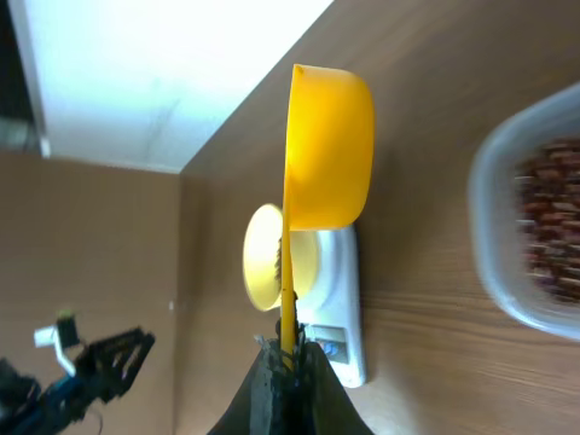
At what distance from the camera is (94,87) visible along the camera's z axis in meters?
0.745

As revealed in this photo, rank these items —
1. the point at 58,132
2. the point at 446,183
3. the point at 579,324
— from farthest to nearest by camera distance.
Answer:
the point at 58,132, the point at 446,183, the point at 579,324

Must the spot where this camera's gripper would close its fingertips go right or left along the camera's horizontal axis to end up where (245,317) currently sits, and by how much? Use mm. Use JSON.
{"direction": "left", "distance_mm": 81}

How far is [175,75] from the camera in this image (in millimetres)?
701

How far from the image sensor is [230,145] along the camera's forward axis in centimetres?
84.1

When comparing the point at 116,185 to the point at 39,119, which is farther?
the point at 116,185

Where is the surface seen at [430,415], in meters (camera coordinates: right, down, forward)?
(0.121, 0.170, 0.333)

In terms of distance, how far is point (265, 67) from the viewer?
67.3 centimetres

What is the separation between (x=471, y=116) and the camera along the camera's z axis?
1.043ft

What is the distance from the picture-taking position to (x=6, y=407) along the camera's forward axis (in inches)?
19.63

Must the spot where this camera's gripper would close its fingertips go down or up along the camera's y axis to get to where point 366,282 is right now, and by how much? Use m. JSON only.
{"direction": "down", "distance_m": 0.035}

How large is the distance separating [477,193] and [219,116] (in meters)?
0.719

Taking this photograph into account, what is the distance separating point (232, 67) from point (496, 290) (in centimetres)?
58.9

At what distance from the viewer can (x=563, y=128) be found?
7.94 inches

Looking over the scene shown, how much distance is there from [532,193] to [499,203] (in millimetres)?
18

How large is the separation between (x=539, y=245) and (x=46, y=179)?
3.894 feet

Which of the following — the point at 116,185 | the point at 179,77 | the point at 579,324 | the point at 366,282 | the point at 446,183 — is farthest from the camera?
the point at 116,185

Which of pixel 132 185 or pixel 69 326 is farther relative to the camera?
pixel 132 185

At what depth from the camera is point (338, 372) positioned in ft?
1.396

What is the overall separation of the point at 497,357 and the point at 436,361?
0.193 feet

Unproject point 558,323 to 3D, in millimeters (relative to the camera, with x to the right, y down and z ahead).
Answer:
(129, 51, 184)

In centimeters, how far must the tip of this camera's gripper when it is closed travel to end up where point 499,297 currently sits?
16.1

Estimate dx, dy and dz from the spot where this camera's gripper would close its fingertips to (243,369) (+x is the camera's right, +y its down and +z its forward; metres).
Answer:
(-0.085, 0.235, 0.603)

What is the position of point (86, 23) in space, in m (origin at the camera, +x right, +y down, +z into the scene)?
(-0.294, -0.280, 0.568)

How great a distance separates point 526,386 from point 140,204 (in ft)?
3.637

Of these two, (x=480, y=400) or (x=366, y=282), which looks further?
(x=366, y=282)

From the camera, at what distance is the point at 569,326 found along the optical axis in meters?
0.180
